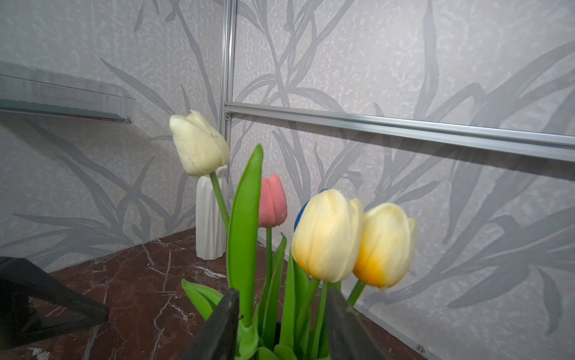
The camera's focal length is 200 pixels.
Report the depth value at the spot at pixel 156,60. 56.4 centimetres.
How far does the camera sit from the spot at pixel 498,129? 28.9 centimetres.
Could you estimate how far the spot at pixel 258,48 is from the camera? 62.4 centimetres.
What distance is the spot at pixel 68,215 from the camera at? 51.3 centimetres.
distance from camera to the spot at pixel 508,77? 30.5 centimetres.
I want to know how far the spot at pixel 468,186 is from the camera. 34.9 centimetres.
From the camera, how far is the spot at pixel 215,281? 48.5 centimetres.
